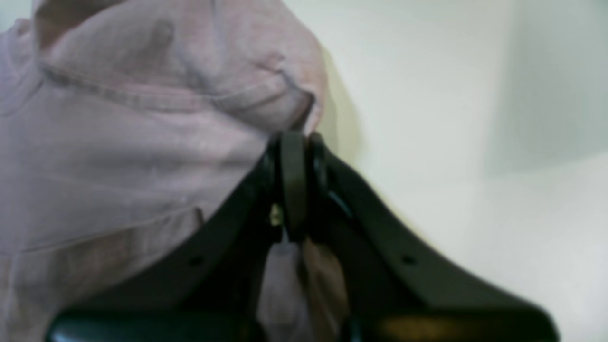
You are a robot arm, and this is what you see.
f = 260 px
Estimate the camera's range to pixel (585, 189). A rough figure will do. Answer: 10 centimeters
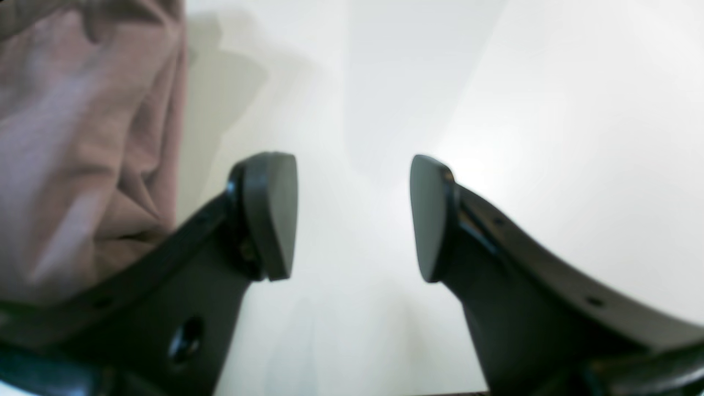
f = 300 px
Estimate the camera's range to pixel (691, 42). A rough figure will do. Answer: 32 centimeters
